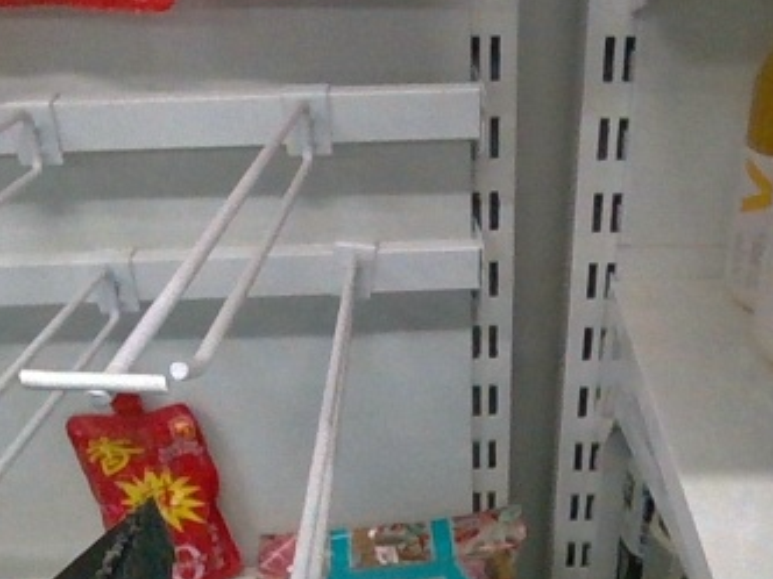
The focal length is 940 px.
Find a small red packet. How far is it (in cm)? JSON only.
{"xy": [143, 454], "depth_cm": 64.0}
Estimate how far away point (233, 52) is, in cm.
51.5
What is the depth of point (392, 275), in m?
0.57
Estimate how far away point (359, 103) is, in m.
0.51
